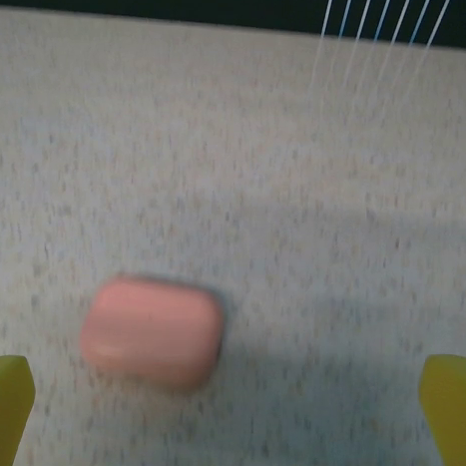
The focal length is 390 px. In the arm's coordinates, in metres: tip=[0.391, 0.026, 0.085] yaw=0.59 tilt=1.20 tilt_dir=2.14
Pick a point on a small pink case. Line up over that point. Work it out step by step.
Small pink case: at (154, 330)
Spot straight below the gripper: (212, 454)
Offset right in the picture ≈ -0.025 m
Offset up in the picture ≈ 0.040 m
Picture right, in the arm's axes = (cos(yaw), sin(yaw)) = (cos(0.59), sin(0.59)) = (0.831, 0.556)
Picture up, in the arm's axes = (-sin(yaw), cos(yaw)) = (-0.556, 0.831)
Move = offset right · picture right + offset up · picture up = -0.025 · (0.831, 0.556) + 0.040 · (-0.556, 0.831) = (-0.043, 0.019) m
New position = tip + move = (0.391, 0.026) + (-0.043, 0.019) = (0.348, 0.045) m
Distance to move = √((-0.043)² + 0.019²) = 0.047 m
Lined up before the move (within 0.02 m)? 0.047 ≥ 0.02, so no
